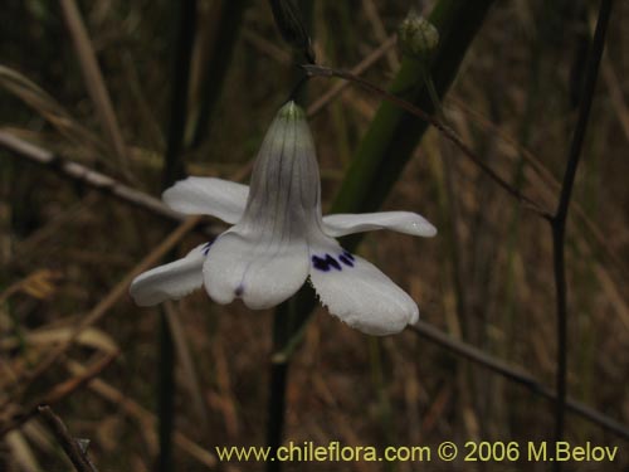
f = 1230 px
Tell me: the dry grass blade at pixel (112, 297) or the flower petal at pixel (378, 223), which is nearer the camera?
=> flower petal
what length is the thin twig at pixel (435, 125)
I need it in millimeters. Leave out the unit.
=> 23
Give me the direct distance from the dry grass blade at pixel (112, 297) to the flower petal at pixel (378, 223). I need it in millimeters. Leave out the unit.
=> 60
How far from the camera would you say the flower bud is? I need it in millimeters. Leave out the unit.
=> 99
